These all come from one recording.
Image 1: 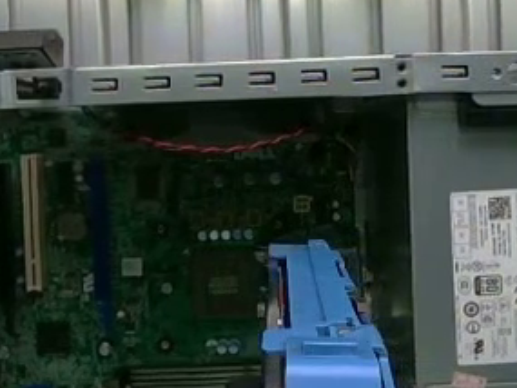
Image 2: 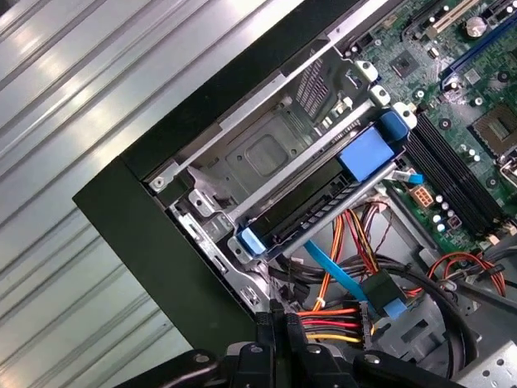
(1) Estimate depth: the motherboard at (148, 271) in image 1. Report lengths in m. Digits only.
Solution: 0.468
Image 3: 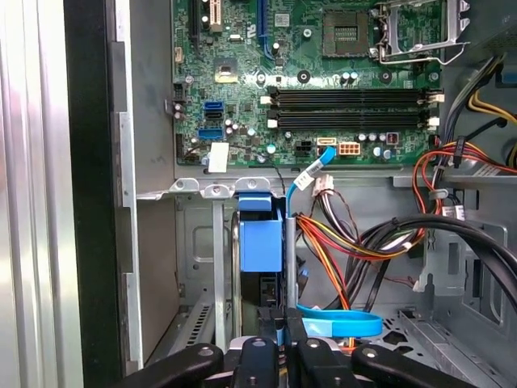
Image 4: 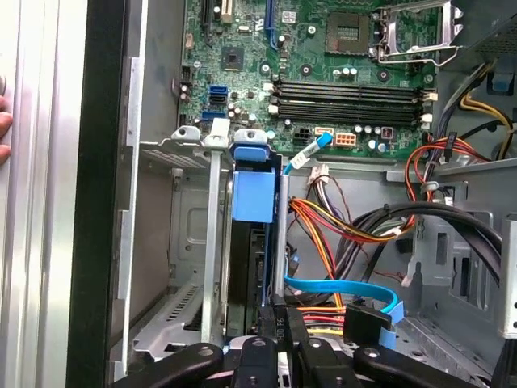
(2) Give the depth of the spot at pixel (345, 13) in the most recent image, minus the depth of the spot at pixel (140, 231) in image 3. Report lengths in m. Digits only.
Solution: 0.089
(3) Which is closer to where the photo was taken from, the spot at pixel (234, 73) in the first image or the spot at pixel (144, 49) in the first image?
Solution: spot at pixel (234, 73) in the first image
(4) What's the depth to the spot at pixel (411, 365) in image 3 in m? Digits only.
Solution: 0.098
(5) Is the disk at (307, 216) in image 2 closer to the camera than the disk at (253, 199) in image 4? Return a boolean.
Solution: false
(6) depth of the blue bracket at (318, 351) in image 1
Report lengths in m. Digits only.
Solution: 0.141
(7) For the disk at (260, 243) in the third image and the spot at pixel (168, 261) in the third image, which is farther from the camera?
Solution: spot at pixel (168, 261) in the third image
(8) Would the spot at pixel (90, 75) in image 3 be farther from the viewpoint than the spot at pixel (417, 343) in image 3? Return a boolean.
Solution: false
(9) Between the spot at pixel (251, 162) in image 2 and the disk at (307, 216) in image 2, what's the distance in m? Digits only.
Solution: 0.161
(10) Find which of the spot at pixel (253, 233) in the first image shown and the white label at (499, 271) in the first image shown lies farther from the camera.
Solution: spot at pixel (253, 233) in the first image shown
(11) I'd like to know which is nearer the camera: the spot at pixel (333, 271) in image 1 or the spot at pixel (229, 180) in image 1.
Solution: spot at pixel (333, 271) in image 1
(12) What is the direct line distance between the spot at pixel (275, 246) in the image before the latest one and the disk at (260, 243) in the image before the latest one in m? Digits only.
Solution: 0.008
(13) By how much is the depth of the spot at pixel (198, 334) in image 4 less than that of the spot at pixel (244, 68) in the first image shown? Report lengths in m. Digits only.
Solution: 0.099
